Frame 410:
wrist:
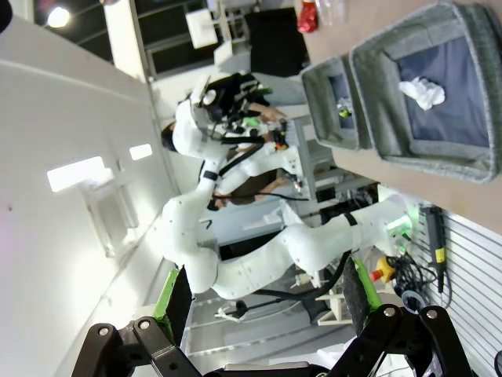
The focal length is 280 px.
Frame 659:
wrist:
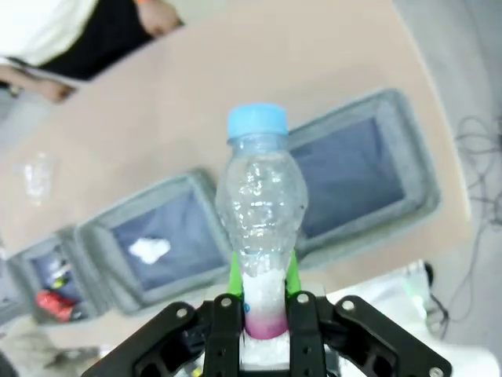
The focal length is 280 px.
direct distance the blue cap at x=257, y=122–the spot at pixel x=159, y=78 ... 0.48 m
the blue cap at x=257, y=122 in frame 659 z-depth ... 0.12 m
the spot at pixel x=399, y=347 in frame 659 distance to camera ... 0.08 m
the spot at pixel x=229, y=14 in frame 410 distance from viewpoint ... 3.89 m
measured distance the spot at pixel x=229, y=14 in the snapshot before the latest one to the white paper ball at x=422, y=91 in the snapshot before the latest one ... 4.45 m
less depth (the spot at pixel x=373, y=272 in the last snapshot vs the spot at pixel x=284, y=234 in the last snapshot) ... The spot at pixel x=284, y=234 in the last snapshot
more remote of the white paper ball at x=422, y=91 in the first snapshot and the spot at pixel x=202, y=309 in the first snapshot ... The spot at pixel x=202, y=309 in the first snapshot
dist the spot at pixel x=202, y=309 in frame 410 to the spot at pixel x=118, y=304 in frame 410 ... 2.83 m
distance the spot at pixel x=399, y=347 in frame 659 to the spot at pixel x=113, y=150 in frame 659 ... 0.60 m
